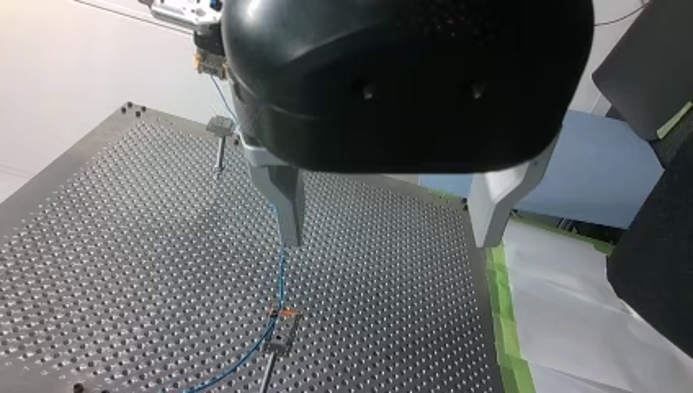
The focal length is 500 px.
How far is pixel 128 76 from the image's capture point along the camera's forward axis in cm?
156.2

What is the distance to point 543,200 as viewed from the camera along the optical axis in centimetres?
114.4

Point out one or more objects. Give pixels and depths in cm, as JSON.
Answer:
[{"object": "green tape", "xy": [500, 328], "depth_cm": 82.2}]

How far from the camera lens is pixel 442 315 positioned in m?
0.808

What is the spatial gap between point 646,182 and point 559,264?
421 millimetres

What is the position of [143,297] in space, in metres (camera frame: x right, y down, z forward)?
(-0.285, 0.116, 0.679)

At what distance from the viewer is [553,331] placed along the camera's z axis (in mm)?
858

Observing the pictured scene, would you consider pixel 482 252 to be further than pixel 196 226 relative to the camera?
Yes

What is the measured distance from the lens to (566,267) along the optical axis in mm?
1035

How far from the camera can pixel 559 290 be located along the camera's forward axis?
3.159 ft

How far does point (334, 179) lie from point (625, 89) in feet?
3.042

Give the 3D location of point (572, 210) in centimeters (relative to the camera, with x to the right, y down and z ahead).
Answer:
(51.2, -0.4, 115.5)

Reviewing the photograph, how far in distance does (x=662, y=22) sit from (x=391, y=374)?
48.32 inches

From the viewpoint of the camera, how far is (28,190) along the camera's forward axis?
2.571ft

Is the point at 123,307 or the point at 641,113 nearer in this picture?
the point at 123,307

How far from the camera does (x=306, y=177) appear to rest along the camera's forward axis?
3.404 feet

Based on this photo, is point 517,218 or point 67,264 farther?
point 517,218

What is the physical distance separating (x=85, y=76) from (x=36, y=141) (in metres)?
0.347
